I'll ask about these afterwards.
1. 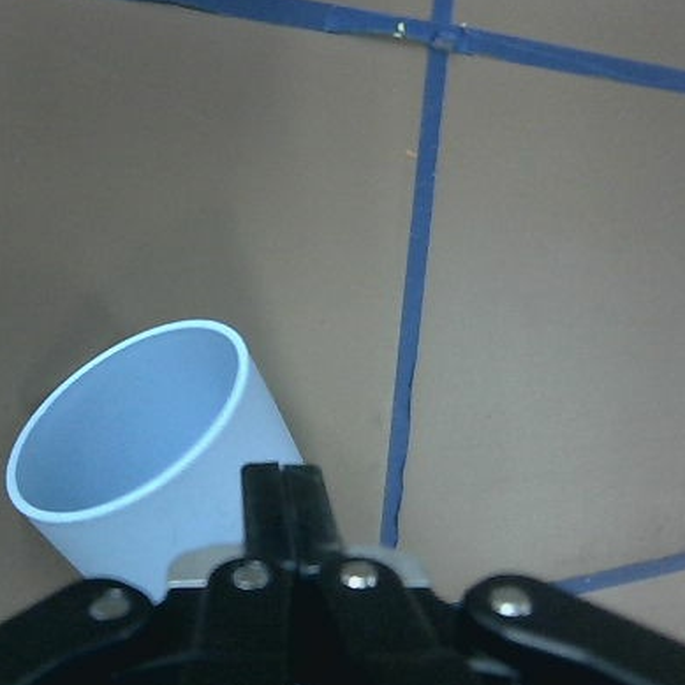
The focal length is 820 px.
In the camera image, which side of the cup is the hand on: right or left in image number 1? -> right
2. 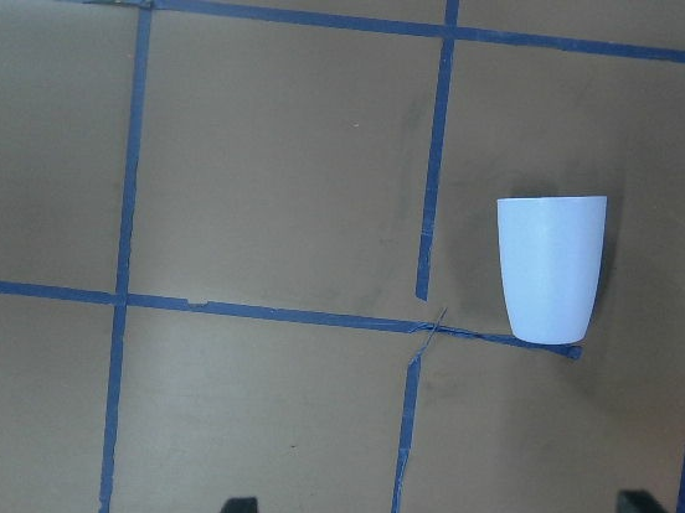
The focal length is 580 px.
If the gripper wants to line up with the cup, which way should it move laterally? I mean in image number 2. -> right
